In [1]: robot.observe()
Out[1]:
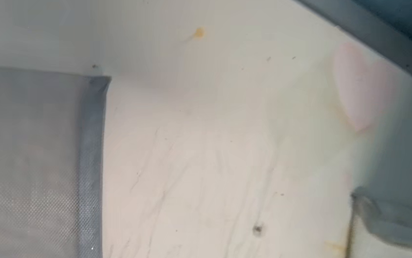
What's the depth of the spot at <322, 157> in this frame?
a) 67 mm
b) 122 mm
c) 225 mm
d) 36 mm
c

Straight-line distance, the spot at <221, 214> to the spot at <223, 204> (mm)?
5 mm.

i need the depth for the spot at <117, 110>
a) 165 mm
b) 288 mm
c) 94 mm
a

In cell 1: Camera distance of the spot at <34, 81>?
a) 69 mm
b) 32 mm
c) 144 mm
c

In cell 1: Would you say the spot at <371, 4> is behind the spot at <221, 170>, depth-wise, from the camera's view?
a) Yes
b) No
a

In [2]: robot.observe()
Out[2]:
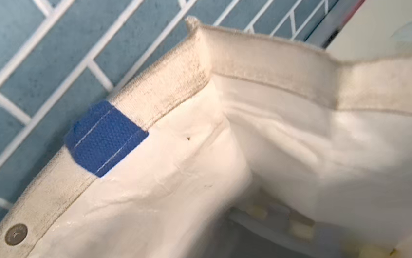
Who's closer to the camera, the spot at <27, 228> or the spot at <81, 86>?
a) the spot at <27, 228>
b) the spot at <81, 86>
a

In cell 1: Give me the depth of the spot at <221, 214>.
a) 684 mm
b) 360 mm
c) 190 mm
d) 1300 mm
c

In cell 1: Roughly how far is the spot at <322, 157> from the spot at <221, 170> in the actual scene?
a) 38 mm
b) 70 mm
b

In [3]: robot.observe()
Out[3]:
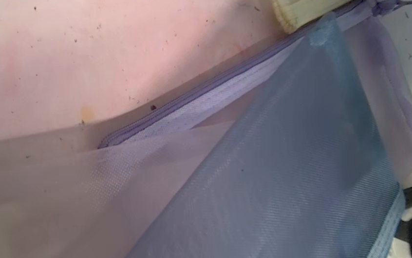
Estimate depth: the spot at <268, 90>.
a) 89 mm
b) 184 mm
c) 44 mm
b

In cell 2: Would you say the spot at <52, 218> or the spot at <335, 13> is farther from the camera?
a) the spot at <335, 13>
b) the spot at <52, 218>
a

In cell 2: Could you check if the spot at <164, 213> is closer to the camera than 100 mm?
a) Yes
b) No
b

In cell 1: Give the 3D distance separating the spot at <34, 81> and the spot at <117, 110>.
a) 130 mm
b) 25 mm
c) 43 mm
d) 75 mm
c

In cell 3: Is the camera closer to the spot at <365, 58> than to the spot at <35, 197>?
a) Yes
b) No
b

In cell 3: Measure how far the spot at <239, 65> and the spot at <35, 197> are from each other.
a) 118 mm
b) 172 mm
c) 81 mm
a

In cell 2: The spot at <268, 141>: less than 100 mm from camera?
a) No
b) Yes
a

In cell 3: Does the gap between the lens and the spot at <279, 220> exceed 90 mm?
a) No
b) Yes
b

